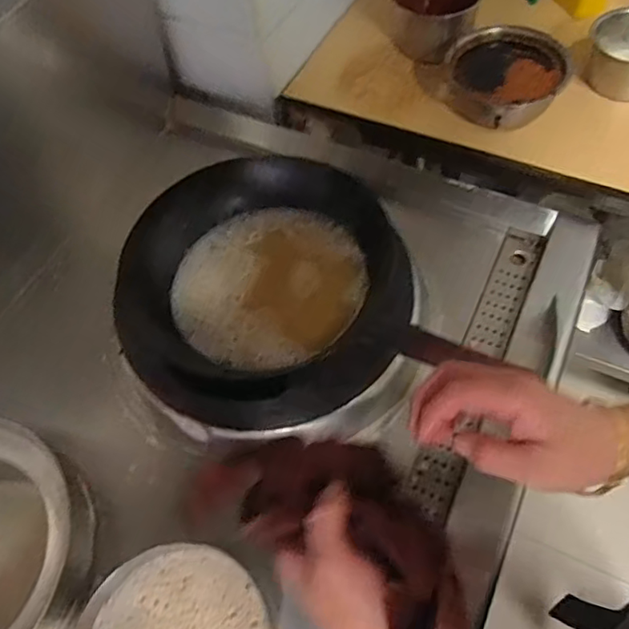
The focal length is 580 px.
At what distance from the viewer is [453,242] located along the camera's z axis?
918 mm

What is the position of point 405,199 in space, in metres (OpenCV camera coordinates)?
(0.147, -0.183, 0.920)

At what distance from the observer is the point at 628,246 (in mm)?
1345

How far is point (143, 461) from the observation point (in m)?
0.746

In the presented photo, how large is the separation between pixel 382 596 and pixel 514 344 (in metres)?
0.530

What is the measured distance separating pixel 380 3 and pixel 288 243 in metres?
0.611

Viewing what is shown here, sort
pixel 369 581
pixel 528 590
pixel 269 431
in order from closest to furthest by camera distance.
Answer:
pixel 369 581 < pixel 269 431 < pixel 528 590

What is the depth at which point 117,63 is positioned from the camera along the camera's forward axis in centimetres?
106.4

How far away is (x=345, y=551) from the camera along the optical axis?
0.327 metres

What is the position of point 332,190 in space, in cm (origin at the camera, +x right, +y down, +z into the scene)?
(2.5, -17.2, 80.1)

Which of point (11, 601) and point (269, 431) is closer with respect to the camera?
point (269, 431)

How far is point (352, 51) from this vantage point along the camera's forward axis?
1.120 metres

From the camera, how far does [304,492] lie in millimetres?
363

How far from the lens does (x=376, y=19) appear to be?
1115 mm

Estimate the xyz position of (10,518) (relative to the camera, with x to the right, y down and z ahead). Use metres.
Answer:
(-0.409, 0.275, 0.805)

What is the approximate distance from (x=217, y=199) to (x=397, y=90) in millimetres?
394

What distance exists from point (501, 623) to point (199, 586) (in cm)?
86.6

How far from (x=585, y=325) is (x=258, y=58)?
0.974 m

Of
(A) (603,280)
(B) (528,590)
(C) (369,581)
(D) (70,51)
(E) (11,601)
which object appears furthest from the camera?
(A) (603,280)

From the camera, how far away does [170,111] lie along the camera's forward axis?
3.509ft

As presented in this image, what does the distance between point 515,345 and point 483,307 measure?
0.248 ft

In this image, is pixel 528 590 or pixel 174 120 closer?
pixel 174 120
